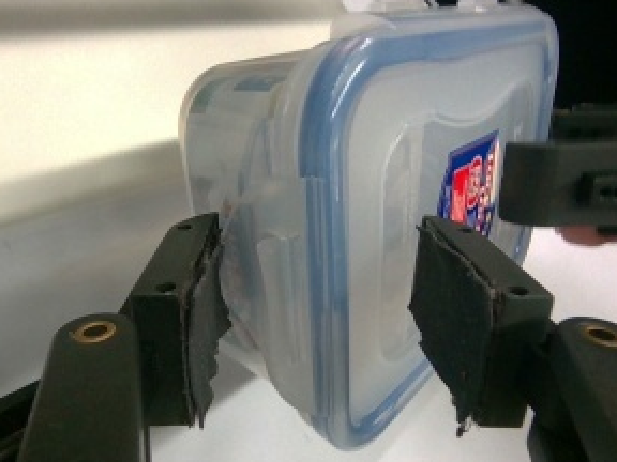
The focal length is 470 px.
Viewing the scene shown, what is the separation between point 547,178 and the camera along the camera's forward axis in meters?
0.130

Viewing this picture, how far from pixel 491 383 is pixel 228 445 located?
0.116 m

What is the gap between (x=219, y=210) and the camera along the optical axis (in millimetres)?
109

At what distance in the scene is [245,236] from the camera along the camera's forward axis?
99 mm

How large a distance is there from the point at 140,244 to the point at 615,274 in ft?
1.272

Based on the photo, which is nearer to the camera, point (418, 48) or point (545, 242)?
point (418, 48)

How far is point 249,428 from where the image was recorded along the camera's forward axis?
0.172m

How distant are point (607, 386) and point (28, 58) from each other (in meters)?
0.213

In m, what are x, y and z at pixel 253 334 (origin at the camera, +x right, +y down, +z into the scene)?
(-0.013, 0.025, 0.110)

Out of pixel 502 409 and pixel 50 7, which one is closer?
pixel 502 409

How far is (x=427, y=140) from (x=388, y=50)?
0.025 meters

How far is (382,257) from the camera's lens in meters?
0.101

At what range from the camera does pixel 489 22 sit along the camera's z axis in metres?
0.119

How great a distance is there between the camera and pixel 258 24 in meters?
0.279

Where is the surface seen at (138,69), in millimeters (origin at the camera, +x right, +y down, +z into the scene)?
(-79, -75, 210)

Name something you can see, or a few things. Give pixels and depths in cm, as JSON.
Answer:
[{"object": "container", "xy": [380, 195], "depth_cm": 9.6}]

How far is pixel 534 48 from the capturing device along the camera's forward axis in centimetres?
15.3

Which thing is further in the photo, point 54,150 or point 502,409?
point 54,150
